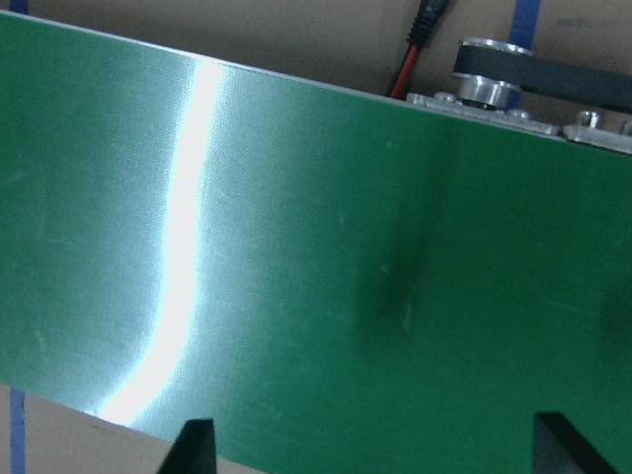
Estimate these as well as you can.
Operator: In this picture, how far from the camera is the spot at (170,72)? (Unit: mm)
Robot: 183 mm.
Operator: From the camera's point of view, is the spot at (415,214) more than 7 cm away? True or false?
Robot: True.
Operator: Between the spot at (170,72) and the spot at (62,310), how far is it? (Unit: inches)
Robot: 4.1 in.
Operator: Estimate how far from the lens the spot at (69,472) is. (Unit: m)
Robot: 0.325 m.
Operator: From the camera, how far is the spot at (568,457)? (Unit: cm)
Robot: 12.1 cm.
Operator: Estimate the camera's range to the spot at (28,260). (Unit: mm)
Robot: 212 mm.
